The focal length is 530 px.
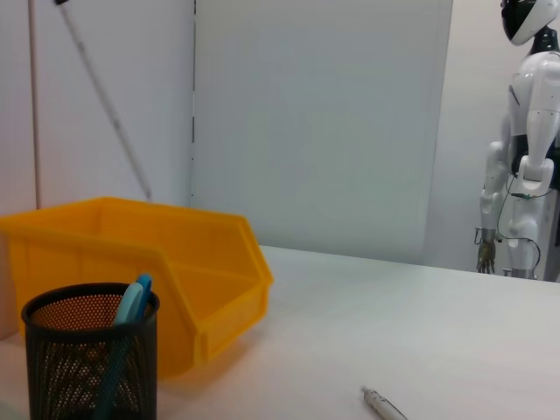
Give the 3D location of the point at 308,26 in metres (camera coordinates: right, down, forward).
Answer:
(0.052, -0.282, 0.813)

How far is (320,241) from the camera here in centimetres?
86.5

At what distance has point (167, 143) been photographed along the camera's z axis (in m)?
0.81

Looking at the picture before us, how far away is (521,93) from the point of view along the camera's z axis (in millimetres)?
1778

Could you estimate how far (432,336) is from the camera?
555mm

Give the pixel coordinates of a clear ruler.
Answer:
[106, 100]

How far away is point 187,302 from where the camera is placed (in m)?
0.41

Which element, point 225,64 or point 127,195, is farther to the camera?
point 225,64

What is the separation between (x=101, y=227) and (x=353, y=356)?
0.30 metres

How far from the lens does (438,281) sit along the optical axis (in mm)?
728

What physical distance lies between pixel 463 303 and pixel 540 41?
1.54 meters

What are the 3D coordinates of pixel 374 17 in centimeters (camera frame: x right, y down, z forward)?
(14.6, -28.5, 78.2)

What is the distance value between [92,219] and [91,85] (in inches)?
6.03

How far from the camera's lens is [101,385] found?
31.6cm

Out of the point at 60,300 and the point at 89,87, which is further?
the point at 89,87

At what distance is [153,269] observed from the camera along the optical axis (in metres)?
0.41

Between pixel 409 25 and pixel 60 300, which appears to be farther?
pixel 409 25
